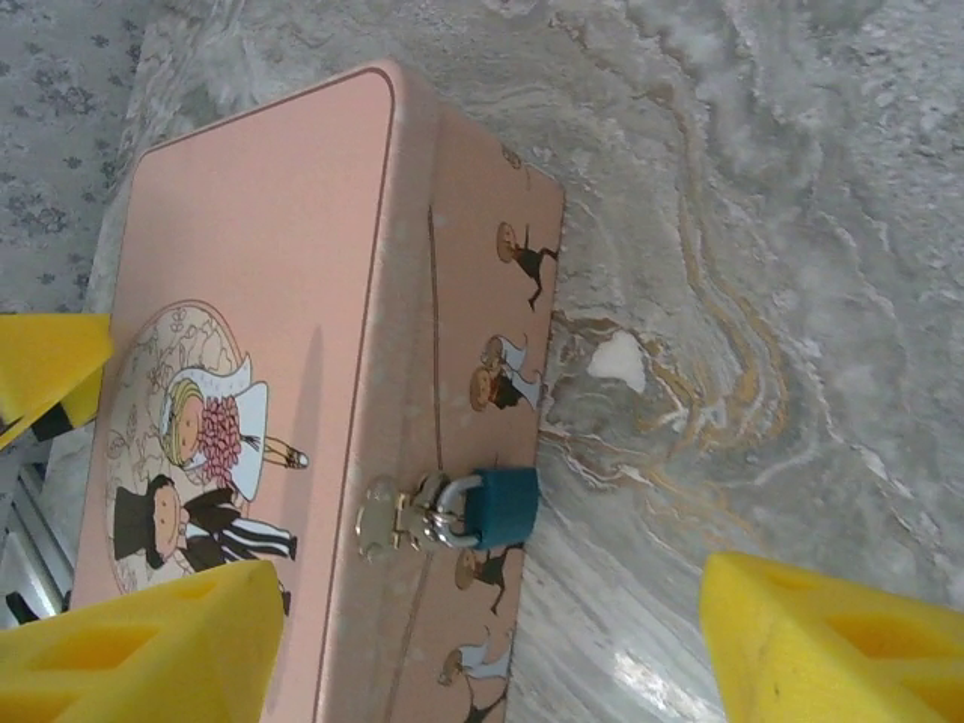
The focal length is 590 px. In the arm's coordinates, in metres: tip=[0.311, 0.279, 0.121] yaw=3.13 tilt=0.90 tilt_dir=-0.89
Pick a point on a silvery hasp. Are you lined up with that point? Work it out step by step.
Silvery hasp: pixel (395, 517)
Where the gripper would land if lowered straight down: (711, 534)
Offset right in the picture ≈ -0.059 m
Offset up in the picture ≈ 0.008 m
Picture right, in the arm's axes = (cos(yaw), sin(yaw)) = (cos(3.13), sin(3.13)) = (-1.000, 0.012)
Picture up, in the arm's axes = (-sin(yaw), cos(yaw)) = (-0.012, -1.000)
Move = offset right × picture right + offset up × picture up = -0.059 × (-1.000, 0.012) + 0.008 × (-0.012, -1.000) = (0.059, -0.009) m
New position = tip + move = (0.311, 0.279) + (0.059, -0.009) = (0.370, 0.270) m
Distance to move = √(0.059² + (-0.009)²) = 0.060 m
Lined up (within 0.02 m)? 0.060 ≥ 0.02, so no
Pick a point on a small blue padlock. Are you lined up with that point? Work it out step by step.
Small blue padlock: pixel (490, 508)
Where the gripper would land if lowered straight down: (711, 534)
Offset right in the picture ≈ -0.052 m
Offset up in the picture ≈ 0.009 m
Picture right, in the arm's axes = (cos(yaw), sin(yaw)) = (cos(3.13), sin(3.13)) = (-1.000, 0.012)
Picture up, in the arm's axes = (-sin(yaw), cos(yaw)) = (-0.012, -1.000)
Move = offset right × picture right + offset up × picture up = -0.052 × (-1.000, 0.012) + 0.009 × (-0.012, -1.000) = (0.052, -0.010) m
New position = tip + move = (0.311, 0.279) + (0.052, -0.010) = (0.363, 0.269) m
Distance to move = √(0.052² + (-0.010)²) = 0.053 m
Lined up (within 0.02 m)? 0.053 ≥ 0.02, so no
